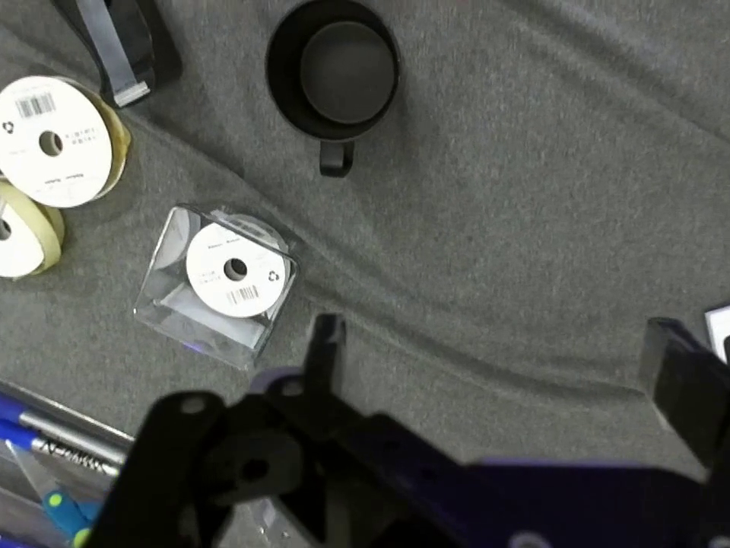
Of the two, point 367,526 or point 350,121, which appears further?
point 350,121

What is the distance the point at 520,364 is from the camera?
49.7cm

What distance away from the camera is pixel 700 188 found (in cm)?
43.3

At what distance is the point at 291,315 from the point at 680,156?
348 millimetres

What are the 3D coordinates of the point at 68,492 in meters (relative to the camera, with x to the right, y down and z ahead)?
(-0.291, 0.215, 0.565)

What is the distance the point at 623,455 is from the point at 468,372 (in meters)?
0.171

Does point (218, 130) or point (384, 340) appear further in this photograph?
point (384, 340)

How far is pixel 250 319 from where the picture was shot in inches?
19.03

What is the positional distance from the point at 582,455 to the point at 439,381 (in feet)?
0.513

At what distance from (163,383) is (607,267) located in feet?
1.372

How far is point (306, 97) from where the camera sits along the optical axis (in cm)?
41.1

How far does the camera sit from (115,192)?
0.488 metres

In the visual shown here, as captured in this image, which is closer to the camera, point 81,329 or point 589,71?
point 589,71

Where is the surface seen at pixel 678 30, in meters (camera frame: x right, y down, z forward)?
(0.230, -0.179, 0.398)

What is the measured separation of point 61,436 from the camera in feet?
1.779

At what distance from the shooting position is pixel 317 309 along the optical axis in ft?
1.637

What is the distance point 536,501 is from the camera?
0.266 ft
